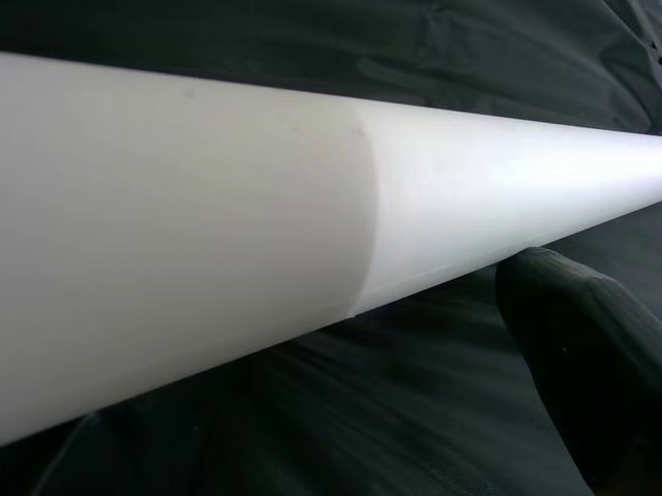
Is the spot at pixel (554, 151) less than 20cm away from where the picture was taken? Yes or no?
Yes
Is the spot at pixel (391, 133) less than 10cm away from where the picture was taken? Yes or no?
Yes
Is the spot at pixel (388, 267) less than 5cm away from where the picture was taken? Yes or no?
No
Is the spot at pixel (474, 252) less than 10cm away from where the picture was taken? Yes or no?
Yes
